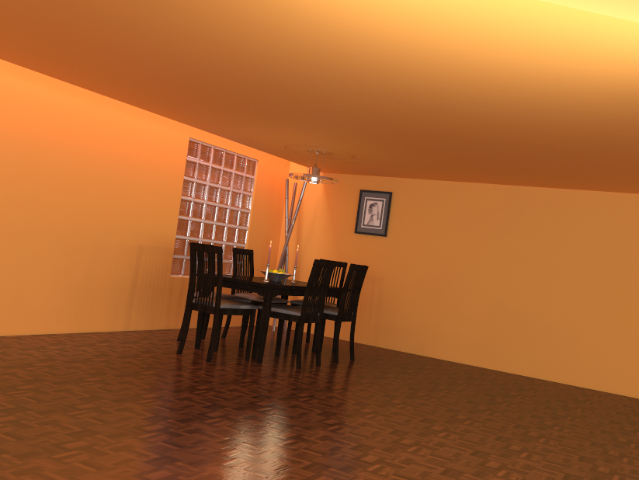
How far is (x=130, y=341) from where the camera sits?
521cm

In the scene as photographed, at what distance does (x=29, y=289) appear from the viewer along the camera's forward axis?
488 cm

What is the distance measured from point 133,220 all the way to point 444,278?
9.61 ft

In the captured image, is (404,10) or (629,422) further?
(629,422)

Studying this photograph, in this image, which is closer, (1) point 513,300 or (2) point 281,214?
(1) point 513,300

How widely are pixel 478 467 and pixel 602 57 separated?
5.83ft

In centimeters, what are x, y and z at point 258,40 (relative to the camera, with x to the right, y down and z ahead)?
(-26, -86, 298)

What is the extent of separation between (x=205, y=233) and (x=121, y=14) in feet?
12.2

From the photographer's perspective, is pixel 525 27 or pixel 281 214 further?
pixel 281 214

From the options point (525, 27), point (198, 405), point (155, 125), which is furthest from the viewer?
point (155, 125)

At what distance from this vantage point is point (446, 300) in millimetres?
6577

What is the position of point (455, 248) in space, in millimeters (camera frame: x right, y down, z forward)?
(1305, 86, 6582)

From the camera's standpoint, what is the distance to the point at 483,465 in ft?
9.98

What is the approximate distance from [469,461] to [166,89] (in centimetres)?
277

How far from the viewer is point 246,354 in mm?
5071

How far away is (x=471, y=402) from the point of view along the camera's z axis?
4.52 meters

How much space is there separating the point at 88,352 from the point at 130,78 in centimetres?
179

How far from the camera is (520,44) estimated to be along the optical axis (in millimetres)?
2575

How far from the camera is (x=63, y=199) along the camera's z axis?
505cm

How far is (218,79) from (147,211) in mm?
2265

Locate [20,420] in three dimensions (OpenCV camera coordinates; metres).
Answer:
(-1.22, 0.74, 2.83)

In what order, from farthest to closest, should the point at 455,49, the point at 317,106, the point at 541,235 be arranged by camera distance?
1. the point at 541,235
2. the point at 317,106
3. the point at 455,49

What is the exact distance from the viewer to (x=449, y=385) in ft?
16.7
